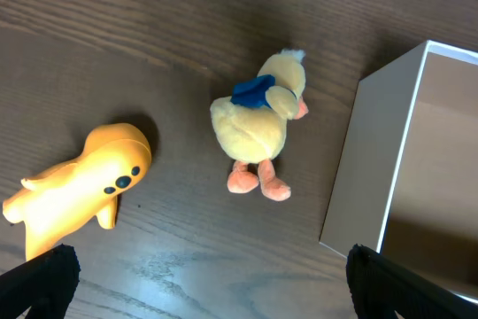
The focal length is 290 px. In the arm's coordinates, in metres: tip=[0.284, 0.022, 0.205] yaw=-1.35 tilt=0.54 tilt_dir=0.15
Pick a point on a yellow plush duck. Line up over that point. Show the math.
Yellow plush duck: at (251, 114)
Going straight down, the gripper lands at: (200, 208)
Offset right in the picture ≈ 0.045 m
Offset up in the picture ≈ 0.087 m
Picture right, in the arm's axes = (cos(yaw), sin(yaw)) = (cos(-1.35), sin(-1.35)) = (0.219, -0.976)
Picture up, in the arm's axes = (-sin(yaw), cos(yaw)) = (0.976, 0.219)
Move = offset right * picture right + offset up * picture up = 0.045 * (0.219, -0.976) + 0.087 * (0.976, 0.219) = (0.095, -0.025) m
New position = tip + move = (0.284, 0.022) + (0.095, -0.025) = (0.379, -0.003) m
Length of the move = sqrt(0.095^2 + (-0.025)^2) = 0.098 m
Lined up before the move (within 0.02 m)? 0.098 >= 0.02, so no
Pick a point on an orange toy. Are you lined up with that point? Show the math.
Orange toy: at (68, 195)
Going straight down, the gripper lands at: (200, 208)
Offset right in the picture ≈ -0.113 m
Offset up in the picture ≈ 0.016 m
Picture right, in the arm's axes = (cos(yaw), sin(yaw)) = (cos(-1.35), sin(-1.35)) = (0.219, -0.976)
Picture up, in the arm's axes = (-sin(yaw), cos(yaw)) = (0.976, 0.219)
Move = offset right * picture right + offset up * picture up = -0.113 * (0.219, -0.976) + 0.016 * (0.976, 0.219) = (-0.009, 0.114) m
New position = tip + move = (0.284, 0.022) + (-0.009, 0.114) = (0.275, 0.136) m
Length of the move = sqrt((-0.009)^2 + 0.114^2) = 0.114 m
Lined up (within 0.02 m)? 0.114 >= 0.02, so no
